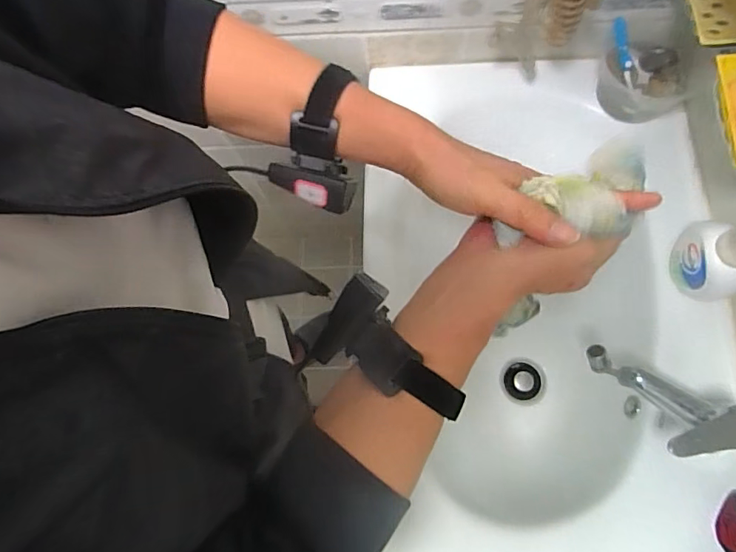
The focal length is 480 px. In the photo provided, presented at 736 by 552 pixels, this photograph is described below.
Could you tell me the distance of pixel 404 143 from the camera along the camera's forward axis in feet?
1.132

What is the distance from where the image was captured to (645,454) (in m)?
0.591

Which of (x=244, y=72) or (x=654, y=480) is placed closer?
(x=244, y=72)

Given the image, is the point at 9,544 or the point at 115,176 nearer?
the point at 9,544

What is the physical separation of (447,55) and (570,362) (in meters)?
0.516

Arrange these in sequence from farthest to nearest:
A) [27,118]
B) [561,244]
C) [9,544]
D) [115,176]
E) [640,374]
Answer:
[640,374] > [561,244] > [115,176] > [27,118] > [9,544]

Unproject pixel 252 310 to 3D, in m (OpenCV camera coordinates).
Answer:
(-0.100, 0.029, 0.430)

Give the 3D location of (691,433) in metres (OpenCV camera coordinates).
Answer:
(0.321, 0.156, 0.480)

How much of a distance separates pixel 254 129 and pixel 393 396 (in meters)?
0.225

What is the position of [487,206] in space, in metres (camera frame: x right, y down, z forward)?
(0.081, -0.048, 0.324)

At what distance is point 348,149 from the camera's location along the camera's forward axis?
0.358 m

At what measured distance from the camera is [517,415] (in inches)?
29.90

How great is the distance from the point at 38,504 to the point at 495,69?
2.491 feet

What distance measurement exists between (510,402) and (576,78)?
1.704ft

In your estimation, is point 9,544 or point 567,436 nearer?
point 9,544

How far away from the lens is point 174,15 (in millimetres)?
338

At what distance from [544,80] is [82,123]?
2.253 feet

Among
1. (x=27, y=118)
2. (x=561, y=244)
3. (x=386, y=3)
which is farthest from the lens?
(x=386, y=3)

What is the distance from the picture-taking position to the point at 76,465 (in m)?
0.195

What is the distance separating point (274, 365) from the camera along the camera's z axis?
16.82 inches

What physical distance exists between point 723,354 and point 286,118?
2.006 ft

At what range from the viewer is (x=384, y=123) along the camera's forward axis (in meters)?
0.342

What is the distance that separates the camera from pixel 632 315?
71.3 centimetres
